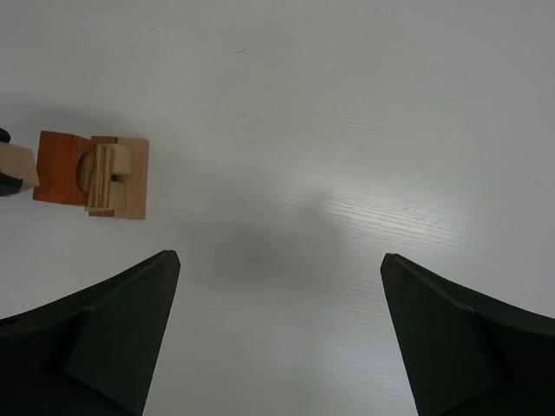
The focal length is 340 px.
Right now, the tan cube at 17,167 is 21 cm from the gripper tips.
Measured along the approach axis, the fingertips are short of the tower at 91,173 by 15 cm.
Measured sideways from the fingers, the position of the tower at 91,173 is 17 cm to the left.
